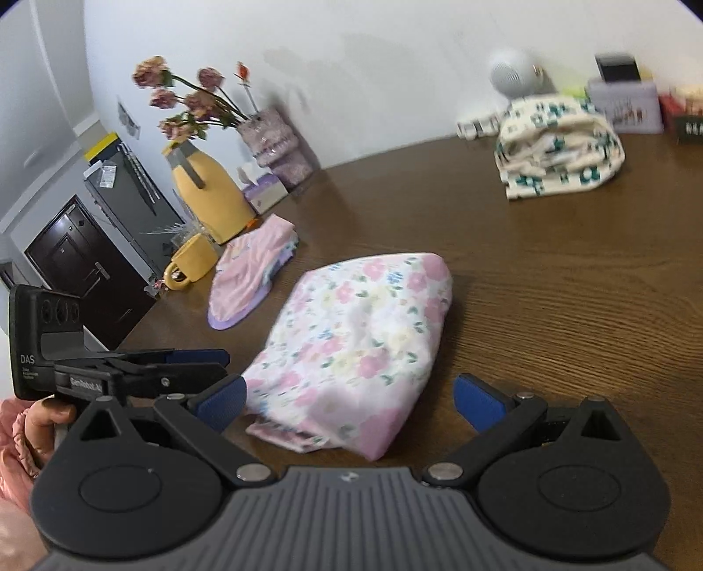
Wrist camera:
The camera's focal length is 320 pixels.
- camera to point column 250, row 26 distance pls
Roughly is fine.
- 61 centimetres.
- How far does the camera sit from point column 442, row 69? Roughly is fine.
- 46 centimetres.
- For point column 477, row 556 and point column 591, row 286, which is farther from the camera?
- Point column 591, row 286.
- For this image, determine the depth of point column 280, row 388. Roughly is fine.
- 20 centimetres.
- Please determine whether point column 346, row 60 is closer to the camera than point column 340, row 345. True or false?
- False.
